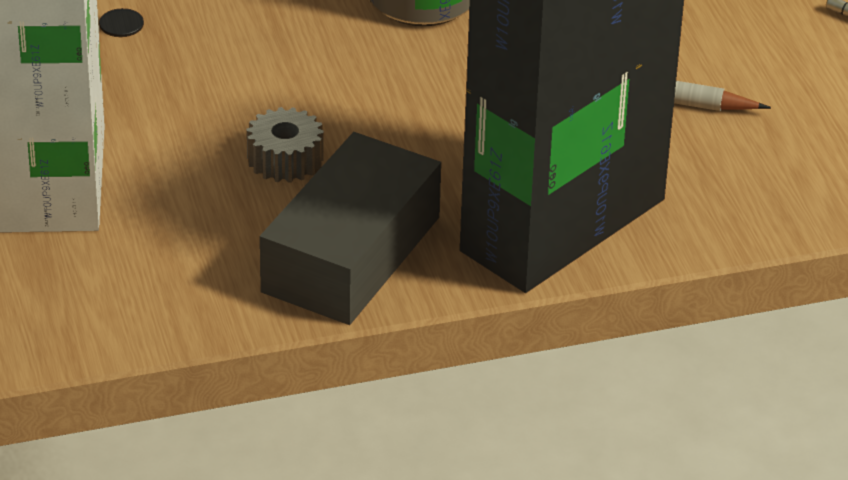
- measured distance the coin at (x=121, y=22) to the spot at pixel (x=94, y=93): 0.14 metres.
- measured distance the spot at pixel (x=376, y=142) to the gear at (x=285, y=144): 0.05 metres.
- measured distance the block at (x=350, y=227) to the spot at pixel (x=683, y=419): 1.24 metres.
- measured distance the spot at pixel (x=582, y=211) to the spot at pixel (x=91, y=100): 0.21 metres.
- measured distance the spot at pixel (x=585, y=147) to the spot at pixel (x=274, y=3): 0.24 metres.
